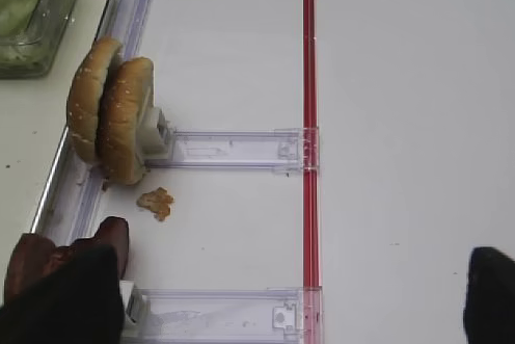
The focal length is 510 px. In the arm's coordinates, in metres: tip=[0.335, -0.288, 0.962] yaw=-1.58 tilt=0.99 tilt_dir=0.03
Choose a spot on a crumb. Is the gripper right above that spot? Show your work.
Crumb: at (154, 204)
Spot straight below the gripper: below the image
Offset right in the image ≈ -0.107 m
Offset up in the image ≈ 0.130 m
Image right, in the arm's axes = (cos(yaw), sin(yaw)) = (cos(-1.58), sin(-1.58)) = (-0.009, -1.000)
Image up, in the arm's axes = (-sin(yaw), cos(yaw)) = (1.000, -0.009)
Move = offset right * image right + offset up * image up = -0.107 * (-0.009, -1.000) + 0.130 * (1.000, -0.009) = (0.131, 0.106) m
Target = tip + move = (0.335, -0.288) + (0.131, 0.106) = (0.466, -0.182) m
Length of the move = sqrt(0.131^2 + 0.106^2) = 0.169 m
Lined up (within 0.02 m)? 0.169 >= 0.02, so no
